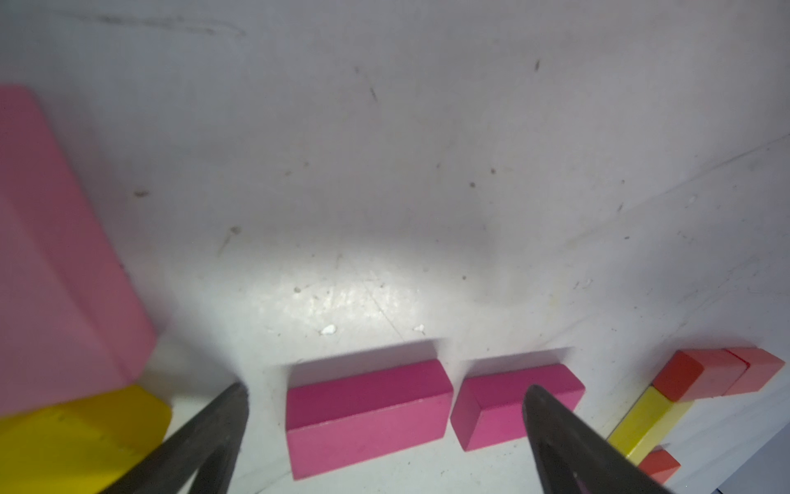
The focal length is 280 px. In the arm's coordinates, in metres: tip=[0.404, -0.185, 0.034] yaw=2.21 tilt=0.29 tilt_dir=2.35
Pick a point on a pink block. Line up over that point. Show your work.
Pink block: at (64, 256)
Where the gripper would land: (384, 385)
Offset right in the image ≈ -0.063 m
Offset up in the image ≈ 0.063 m
Image right, in the arm's axes = (cos(yaw), sin(yaw)) = (cos(2.21), sin(2.21)) = (-0.597, 0.803)
Image up, in the arm's axes = (-sin(yaw), cos(yaw)) = (-0.803, -0.597)
Move = offset right * image right + offset up * image up = -0.063 * (-0.597, 0.803) + 0.063 * (-0.803, -0.597) = (-0.013, -0.088) m
New position = tip + move = (0.404, -0.185) + (-0.013, -0.088) = (0.391, -0.273) m
Length of the move = sqrt((-0.013)^2 + (-0.088)^2) = 0.089 m
Lined up to begin with (within 0.02 m)? 0.089 >= 0.02, so no
